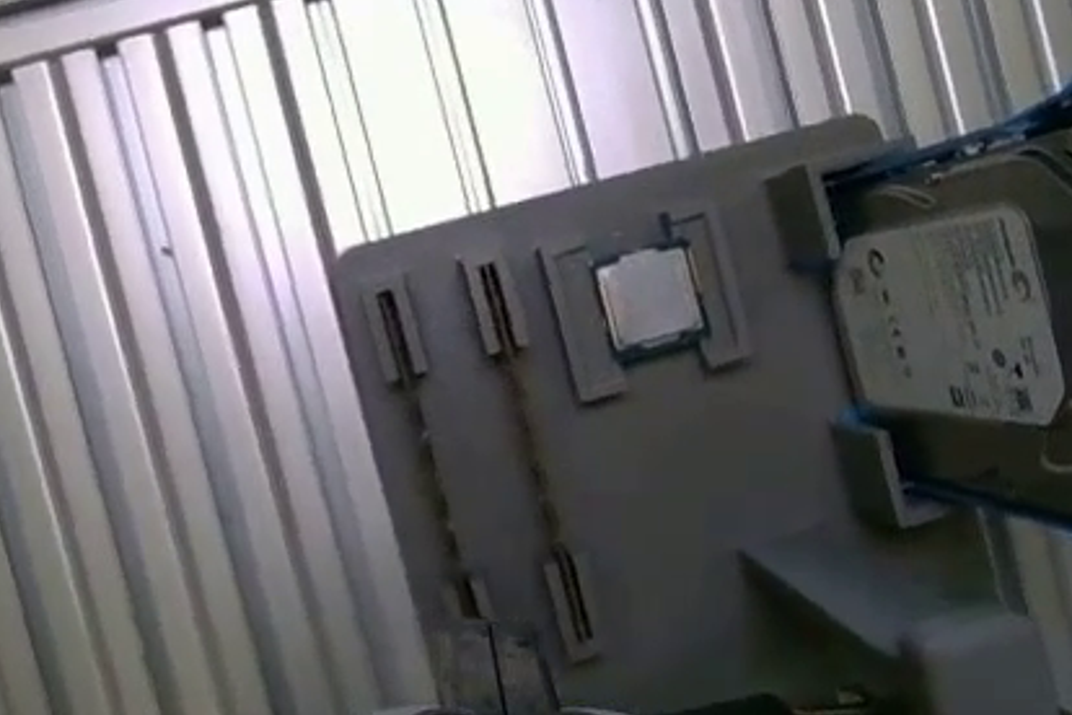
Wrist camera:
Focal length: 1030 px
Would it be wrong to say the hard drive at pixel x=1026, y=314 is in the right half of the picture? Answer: no
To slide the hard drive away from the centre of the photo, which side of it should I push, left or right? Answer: left
